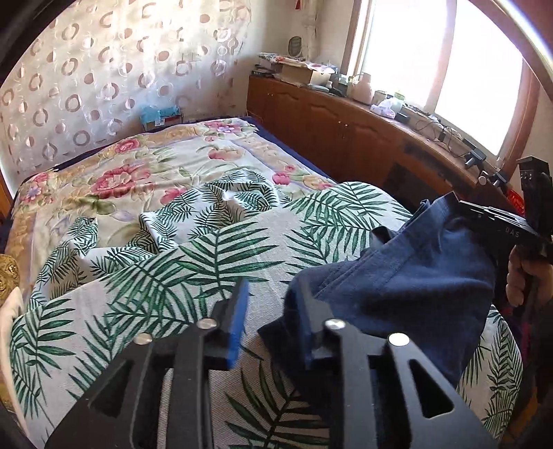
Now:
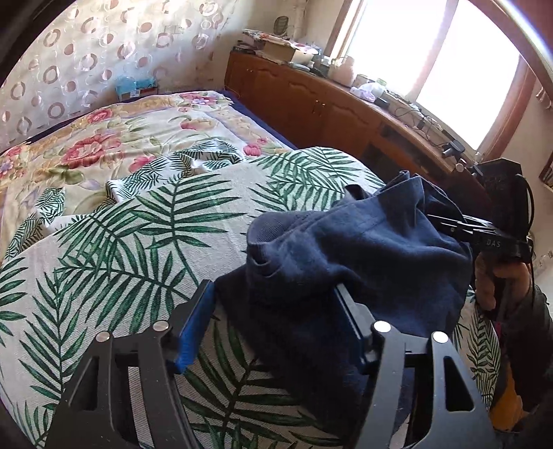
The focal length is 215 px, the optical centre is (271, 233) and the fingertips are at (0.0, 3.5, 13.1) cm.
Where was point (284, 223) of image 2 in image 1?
[319, 278]
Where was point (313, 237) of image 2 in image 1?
[345, 292]
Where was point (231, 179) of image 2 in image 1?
[267, 227]
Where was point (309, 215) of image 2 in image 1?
[341, 268]
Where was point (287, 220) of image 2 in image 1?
[321, 276]
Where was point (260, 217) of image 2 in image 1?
[298, 274]
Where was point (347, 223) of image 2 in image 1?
[373, 274]
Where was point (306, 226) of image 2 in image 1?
[338, 282]
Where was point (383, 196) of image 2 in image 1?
[408, 231]
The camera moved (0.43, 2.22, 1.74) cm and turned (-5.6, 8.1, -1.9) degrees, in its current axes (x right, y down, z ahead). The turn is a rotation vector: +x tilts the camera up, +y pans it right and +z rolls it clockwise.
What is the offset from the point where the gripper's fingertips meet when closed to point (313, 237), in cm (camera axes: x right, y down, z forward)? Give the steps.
Same point in image 1: (345, 292)
Lens distortion: too large to triangulate
Depth by eye ≈ 12.5 cm
Right of the camera = (x − centre x) × depth ÷ focal length = (313 − 271) × 12.5 ÷ 215 = 2.4 cm
Down from the camera = (y − centre y) × depth ÷ focal length = (237 − 233) × 12.5 ÷ 215 = 0.2 cm
From the fingertips = (right, down, depth) − fingertips = (2.4, 0.2, 12.5) − (0.0, 3.5, 13.1) = (2.4, -3.3, -0.6) cm
If I closed now, would that point be between the fingertips? no
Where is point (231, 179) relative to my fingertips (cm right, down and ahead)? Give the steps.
Same point in image 1: (267, 227)
Lens distortion: small
With the camera's turn undone = (267, 227) rotated by (5.6, -8.1, 1.9) degrees = (237, 205)
Shift in y = 205 − 179 = 26 px
Pixels from centre = 205 − 233 = -28 px
Depth = (focal length × move down − pixels from centre × move ahead) ÷ shift = (215 × 2.22 − (-28) × 1.74) ÷ 26 = (477.3 − (-48.72)) ÷ 26 = 526.02 ÷ 26 = 20.2 cm
Right of the camera ≈ -3.9 cm
Down from the camera ≈ -5.2 cm
From the fingertips = (right, down, depth) − fingertips = (-3.9, -5.2, 20.2) − (0.0, 3.5, 13.1) = (-3.9, -8.7, 7.1) cm
If I closed now, would that point be between the fingertips? no
